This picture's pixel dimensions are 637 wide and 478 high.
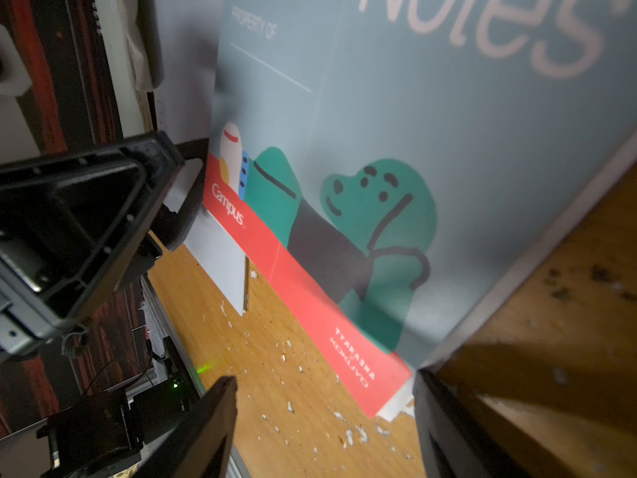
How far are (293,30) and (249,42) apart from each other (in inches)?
1.11

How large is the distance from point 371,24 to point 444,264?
0.07 metres

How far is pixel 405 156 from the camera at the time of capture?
78 mm

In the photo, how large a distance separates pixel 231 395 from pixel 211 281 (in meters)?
0.17

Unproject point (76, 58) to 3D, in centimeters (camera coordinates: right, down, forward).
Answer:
(-38.5, -26.7, 42.1)

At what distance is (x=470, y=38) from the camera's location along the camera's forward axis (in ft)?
0.20

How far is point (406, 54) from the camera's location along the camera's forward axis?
7.1 centimetres

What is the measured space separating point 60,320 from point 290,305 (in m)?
0.09

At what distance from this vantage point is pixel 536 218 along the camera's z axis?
0.201 ft

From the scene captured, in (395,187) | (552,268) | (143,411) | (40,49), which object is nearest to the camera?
(552,268)

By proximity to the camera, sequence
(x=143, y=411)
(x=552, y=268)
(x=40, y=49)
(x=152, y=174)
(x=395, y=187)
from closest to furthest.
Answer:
1. (x=552, y=268)
2. (x=395, y=187)
3. (x=152, y=174)
4. (x=143, y=411)
5. (x=40, y=49)

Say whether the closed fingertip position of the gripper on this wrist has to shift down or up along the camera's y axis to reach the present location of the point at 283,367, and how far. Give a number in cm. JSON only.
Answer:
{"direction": "down", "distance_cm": 2.6}

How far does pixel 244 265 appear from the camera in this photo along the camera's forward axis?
18.1cm

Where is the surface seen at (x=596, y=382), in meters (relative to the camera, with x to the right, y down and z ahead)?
(0.063, 0.030, 0.061)

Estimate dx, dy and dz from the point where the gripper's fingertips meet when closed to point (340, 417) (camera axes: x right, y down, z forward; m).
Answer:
(0.011, 0.034, 0.041)

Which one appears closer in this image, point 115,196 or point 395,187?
point 395,187

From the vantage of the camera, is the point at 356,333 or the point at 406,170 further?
the point at 356,333

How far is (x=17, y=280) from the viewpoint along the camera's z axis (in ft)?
0.31

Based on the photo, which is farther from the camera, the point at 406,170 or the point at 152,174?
the point at 152,174

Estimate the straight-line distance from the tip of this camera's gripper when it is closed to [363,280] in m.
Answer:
0.04

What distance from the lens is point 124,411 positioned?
13.23 inches

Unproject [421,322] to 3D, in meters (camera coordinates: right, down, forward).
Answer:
(0.034, 0.025, 0.088)

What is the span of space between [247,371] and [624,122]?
0.783 feet

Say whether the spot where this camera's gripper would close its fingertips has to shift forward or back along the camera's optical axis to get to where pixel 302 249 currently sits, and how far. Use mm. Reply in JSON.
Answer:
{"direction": "forward", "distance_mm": 25}

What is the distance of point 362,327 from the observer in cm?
10.7

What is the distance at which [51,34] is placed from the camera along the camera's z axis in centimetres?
39.7

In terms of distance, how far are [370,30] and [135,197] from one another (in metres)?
0.10
